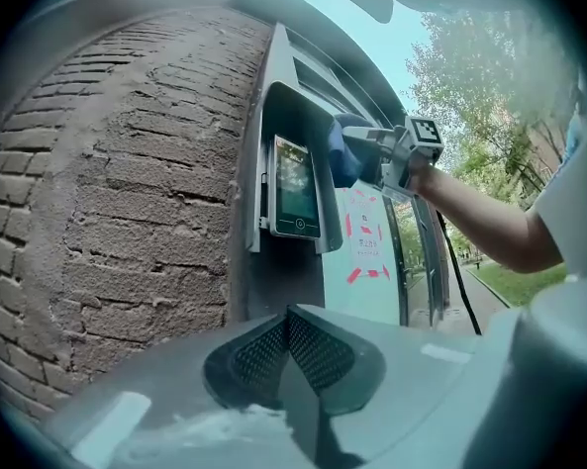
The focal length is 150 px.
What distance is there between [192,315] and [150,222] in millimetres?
172

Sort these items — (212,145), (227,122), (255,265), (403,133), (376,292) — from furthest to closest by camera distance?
(376,292) > (227,122) > (212,145) > (403,133) > (255,265)

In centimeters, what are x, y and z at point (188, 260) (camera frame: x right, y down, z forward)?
(-17.6, 4.5, 21.8)

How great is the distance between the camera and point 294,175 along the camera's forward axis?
0.202 meters

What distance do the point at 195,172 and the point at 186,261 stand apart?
176 mm

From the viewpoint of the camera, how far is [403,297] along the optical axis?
2.570ft

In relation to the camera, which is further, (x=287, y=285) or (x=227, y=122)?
(x=227, y=122)

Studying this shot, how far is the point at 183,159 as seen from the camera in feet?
0.791

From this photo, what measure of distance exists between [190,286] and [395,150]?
16.36 inches

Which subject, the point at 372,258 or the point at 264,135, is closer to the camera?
the point at 264,135

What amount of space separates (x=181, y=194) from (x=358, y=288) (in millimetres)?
654

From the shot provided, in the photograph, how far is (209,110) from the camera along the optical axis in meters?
0.293

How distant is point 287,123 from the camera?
21.6 centimetres

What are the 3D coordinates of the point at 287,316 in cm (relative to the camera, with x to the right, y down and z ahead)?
(-0.4, 6.0, 10.2)

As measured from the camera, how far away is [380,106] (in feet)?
6.489

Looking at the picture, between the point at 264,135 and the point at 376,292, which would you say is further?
the point at 376,292

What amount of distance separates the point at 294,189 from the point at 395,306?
0.918 metres

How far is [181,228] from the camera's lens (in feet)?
0.728

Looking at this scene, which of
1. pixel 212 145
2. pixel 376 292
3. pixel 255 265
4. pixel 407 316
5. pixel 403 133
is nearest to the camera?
pixel 255 265

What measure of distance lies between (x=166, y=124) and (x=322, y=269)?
0.446 meters

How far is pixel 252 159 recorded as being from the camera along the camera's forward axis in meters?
0.175

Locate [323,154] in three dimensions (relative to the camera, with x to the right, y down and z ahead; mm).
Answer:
(55, -146, 252)

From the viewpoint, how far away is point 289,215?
18.1 cm
